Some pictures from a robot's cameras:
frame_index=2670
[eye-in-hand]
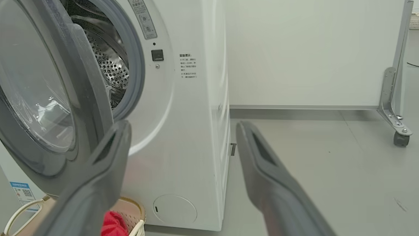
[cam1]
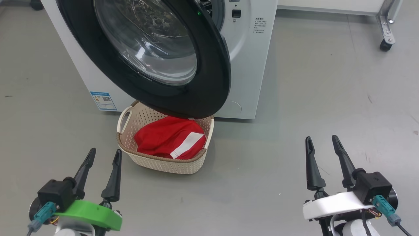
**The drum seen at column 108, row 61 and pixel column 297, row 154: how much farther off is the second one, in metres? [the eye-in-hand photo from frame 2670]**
0.499

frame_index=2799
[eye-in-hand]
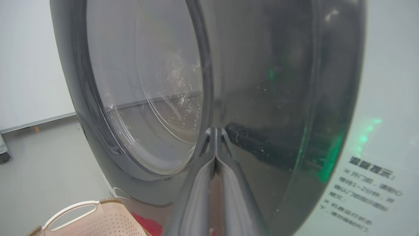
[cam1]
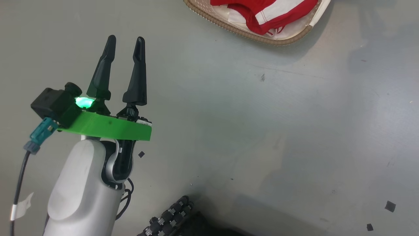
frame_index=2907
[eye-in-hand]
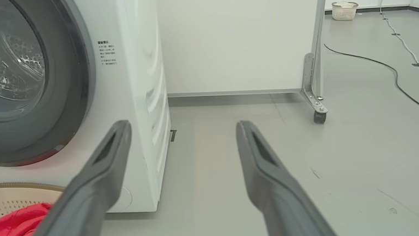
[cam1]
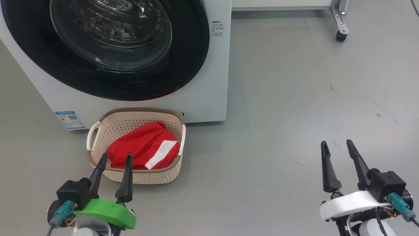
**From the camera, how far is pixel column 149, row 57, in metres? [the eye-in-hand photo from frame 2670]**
0.543

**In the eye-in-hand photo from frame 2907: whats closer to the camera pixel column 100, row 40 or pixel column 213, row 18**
pixel column 100, row 40

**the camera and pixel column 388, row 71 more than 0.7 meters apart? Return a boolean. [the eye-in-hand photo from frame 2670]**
True

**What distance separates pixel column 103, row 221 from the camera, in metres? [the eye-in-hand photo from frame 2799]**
0.419

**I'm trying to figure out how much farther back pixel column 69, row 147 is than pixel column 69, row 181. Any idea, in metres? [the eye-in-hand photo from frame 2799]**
0.211

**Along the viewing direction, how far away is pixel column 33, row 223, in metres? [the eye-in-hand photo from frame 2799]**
0.493

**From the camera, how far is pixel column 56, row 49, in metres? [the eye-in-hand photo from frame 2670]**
0.299

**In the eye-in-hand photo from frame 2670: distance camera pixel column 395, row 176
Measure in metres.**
0.917

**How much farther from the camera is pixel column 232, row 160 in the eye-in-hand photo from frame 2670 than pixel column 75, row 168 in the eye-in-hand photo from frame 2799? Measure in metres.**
0.251

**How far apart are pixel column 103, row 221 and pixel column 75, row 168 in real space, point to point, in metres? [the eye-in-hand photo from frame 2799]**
0.516

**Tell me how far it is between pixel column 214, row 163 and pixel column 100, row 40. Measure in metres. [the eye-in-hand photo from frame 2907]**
0.600

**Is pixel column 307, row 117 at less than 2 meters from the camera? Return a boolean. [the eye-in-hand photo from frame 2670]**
True

